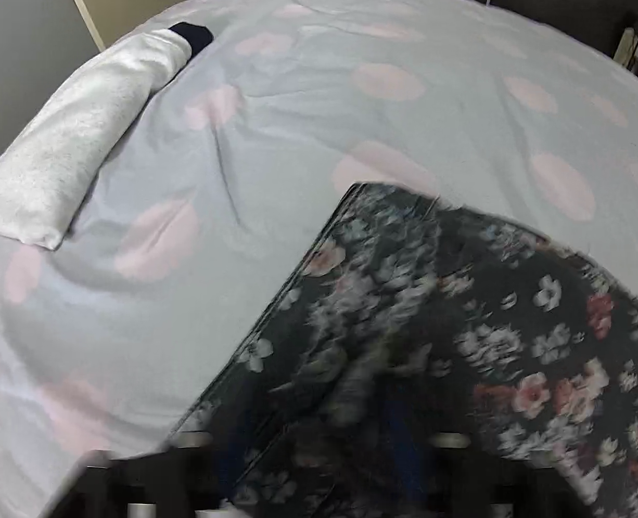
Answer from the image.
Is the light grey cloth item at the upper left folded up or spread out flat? Folded up
Is the spot at [138, 286] more distant from the camera than 100 millimeters? yes
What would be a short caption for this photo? Robot gripper over floral fabric on a bed
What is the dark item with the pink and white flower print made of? Fabric
Can you tell if the folded light grey garment seen at [75, 136] is more than 600 millimeters away from the camera? no
